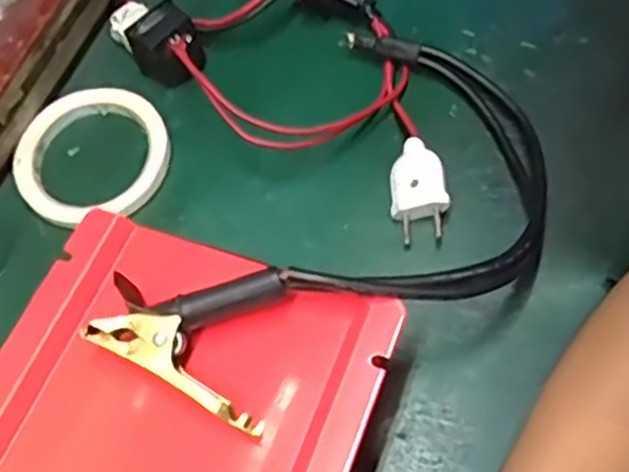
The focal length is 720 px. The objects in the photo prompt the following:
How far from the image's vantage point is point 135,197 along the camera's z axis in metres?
0.45

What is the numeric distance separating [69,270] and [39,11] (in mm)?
190

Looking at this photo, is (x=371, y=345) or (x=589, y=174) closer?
(x=371, y=345)

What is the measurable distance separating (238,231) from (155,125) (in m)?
0.10

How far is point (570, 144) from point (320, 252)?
0.527ft

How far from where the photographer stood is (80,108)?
48.0 centimetres

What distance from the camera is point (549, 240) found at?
1.298ft

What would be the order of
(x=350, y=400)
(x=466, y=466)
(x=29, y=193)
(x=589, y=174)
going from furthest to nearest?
(x=29, y=193) → (x=589, y=174) → (x=466, y=466) → (x=350, y=400)

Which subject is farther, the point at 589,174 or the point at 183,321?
the point at 589,174

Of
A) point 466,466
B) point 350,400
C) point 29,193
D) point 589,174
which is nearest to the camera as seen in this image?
point 350,400

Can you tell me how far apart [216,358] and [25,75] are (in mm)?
242

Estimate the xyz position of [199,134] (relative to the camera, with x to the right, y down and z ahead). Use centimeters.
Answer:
(-7.4, -6.5, 46.9)

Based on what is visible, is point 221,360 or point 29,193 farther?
point 29,193

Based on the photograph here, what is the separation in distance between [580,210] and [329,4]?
0.21 meters

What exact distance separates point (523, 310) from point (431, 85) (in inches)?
6.17

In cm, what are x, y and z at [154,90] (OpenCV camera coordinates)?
(-10.5, -9.6, 48.5)

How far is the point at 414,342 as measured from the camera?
15.16 inches

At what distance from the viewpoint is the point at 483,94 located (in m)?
0.44

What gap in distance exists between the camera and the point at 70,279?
0.35 m

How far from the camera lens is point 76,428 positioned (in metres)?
0.32

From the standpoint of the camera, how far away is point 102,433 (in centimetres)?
31.5

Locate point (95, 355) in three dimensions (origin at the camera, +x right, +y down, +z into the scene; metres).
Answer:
(-0.096, 0.052, 0.323)

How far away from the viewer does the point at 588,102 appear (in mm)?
439
